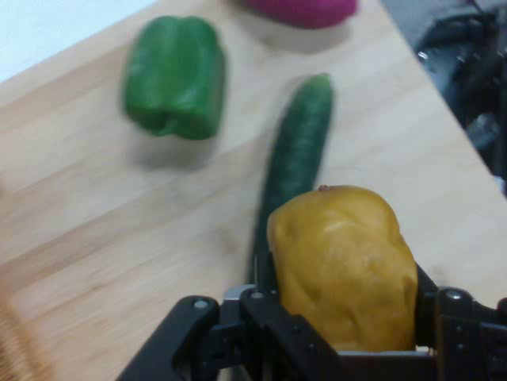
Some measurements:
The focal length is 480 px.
Q: Tell me how wide the green pepper is. (in millimetres) Leave out the unit.
A: 73
Q: Along the viewing direction, how far away is the cucumber, in millimetres? Leave out the unit.
A: 321
